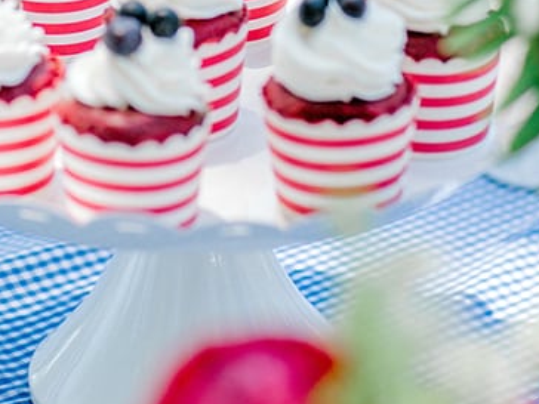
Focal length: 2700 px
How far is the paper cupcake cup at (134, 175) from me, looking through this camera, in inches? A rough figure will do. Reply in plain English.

The paper cupcake cup at (134, 175) lies at roughly 45 in from the camera.

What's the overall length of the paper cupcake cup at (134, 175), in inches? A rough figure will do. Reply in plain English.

The longest measurement of the paper cupcake cup at (134, 175) is around 2 in.

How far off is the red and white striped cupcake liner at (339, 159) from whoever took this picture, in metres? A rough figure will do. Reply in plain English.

Seen from the camera, the red and white striped cupcake liner at (339, 159) lies at a depth of 1.15 m.

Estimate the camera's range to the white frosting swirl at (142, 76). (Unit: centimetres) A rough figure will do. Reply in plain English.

The range from the camera to the white frosting swirl at (142, 76) is 114 cm.

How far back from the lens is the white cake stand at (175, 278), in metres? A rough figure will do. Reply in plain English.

The camera is separated from the white cake stand at (175, 278) by 1.29 m.

